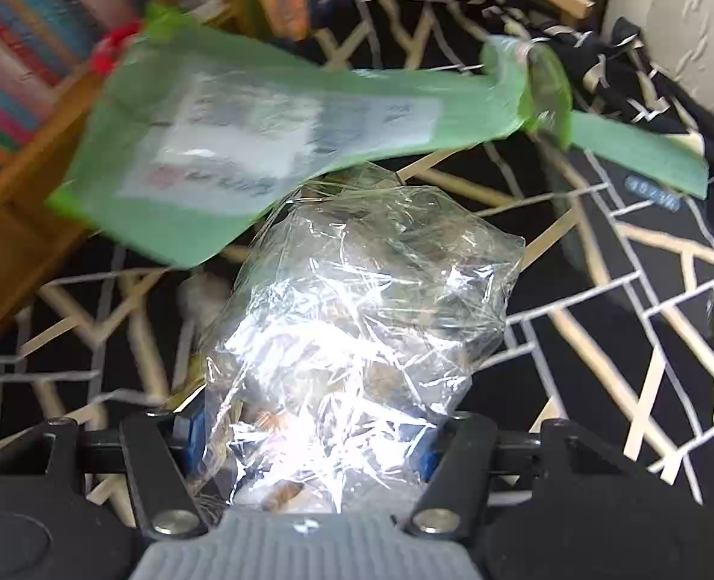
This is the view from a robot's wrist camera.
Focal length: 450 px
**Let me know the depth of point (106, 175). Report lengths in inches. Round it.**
9 in

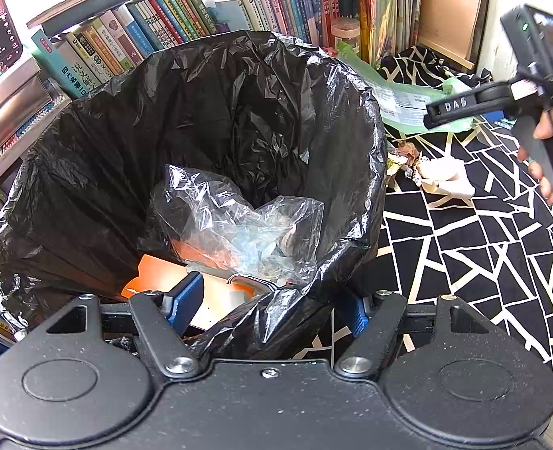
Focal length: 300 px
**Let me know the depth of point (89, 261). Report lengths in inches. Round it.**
9 in

